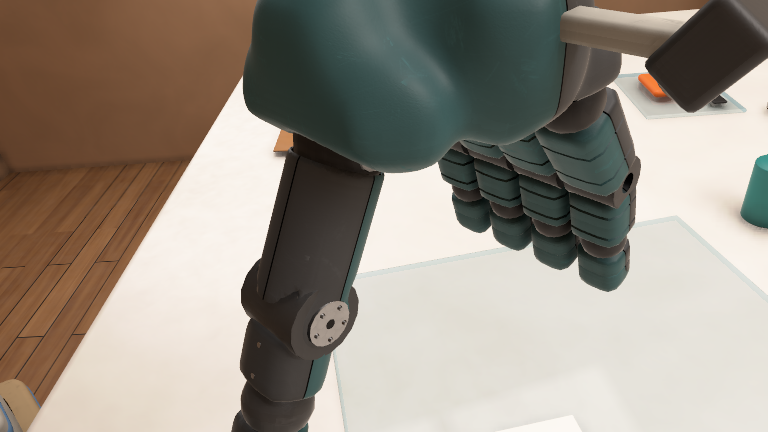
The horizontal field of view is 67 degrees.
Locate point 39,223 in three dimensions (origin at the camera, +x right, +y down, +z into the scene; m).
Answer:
(-1.429, 0.031, 2.430)

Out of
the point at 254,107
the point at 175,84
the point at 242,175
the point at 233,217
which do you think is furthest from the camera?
the point at 175,84

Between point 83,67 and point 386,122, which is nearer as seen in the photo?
point 386,122

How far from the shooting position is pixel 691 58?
13.7 centimetres

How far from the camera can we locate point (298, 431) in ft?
0.75

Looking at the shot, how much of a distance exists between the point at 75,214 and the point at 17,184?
0.52 m

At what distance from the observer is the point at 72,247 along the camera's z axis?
7.408 feet

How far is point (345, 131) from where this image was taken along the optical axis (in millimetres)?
169

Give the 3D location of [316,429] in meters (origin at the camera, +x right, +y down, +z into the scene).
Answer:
(-0.067, 0.211, 0.580)

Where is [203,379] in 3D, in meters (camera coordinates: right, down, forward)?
(-0.199, 0.180, 0.647)

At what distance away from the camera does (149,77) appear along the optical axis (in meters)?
2.58

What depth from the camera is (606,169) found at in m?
0.24

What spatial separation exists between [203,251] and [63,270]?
1.58 meters

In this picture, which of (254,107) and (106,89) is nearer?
(254,107)

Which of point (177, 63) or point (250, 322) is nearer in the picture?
point (250, 322)

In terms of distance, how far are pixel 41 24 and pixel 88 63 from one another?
0.23 m

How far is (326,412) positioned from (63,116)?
8.560ft

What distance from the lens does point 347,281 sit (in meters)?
0.21

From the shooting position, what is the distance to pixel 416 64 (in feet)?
0.55

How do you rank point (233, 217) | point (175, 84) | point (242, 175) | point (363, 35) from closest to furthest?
point (363, 35) → point (233, 217) → point (242, 175) → point (175, 84)

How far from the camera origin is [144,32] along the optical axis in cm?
247.1

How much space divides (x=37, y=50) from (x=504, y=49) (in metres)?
2.89

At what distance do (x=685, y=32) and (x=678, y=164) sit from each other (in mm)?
902
